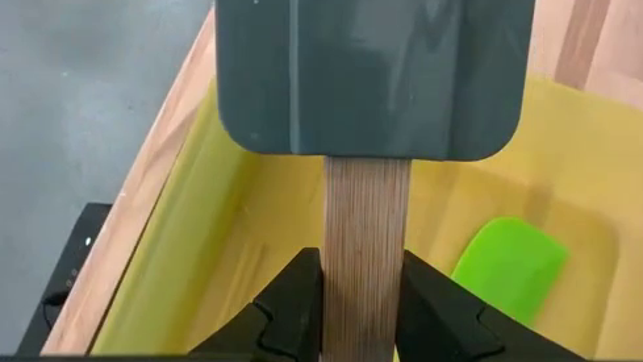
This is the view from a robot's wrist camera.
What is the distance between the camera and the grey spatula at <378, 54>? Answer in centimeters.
8.0
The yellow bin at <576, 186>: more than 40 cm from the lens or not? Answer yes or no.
no
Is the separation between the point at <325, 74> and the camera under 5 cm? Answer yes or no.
no
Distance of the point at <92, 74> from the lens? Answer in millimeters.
1135
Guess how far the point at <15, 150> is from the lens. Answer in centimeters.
108.3
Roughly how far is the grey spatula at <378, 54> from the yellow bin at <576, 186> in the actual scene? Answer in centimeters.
15.9
